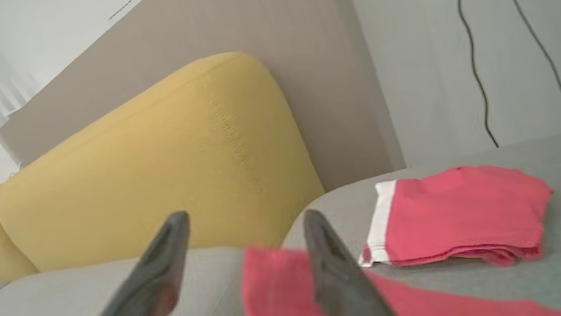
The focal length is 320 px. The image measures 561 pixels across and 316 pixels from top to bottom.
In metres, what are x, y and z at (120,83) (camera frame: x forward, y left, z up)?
(0.987, 0.507, 0.238)

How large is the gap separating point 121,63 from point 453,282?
100.3 centimetres

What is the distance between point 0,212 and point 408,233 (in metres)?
1.349

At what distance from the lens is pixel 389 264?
35.0 cm

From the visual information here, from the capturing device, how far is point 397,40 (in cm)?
96.9

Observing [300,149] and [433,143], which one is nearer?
[300,149]

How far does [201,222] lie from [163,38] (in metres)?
0.532

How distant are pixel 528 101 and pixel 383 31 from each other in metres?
0.433

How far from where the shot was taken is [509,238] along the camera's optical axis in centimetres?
29.1

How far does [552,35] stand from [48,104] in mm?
1561

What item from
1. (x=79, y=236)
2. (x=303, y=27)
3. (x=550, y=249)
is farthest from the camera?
(x=79, y=236)

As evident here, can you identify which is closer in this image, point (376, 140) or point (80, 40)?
point (376, 140)

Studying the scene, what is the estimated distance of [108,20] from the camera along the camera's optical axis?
3.932 feet

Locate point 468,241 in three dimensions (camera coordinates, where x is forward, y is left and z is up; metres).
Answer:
(0.302, -0.171, -0.077)

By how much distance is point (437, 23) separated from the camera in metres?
0.927

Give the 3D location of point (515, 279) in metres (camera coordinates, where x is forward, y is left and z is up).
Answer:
(0.278, -0.201, -0.104)

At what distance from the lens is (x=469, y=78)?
0.960 meters

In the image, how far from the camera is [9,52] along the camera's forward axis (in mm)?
1412

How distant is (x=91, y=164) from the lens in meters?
0.734

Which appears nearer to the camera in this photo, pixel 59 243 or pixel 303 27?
pixel 303 27

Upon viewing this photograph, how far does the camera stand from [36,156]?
1288 millimetres

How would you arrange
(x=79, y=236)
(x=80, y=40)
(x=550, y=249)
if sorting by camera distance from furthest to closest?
(x=80, y=40) → (x=79, y=236) → (x=550, y=249)

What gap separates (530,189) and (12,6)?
1.837m
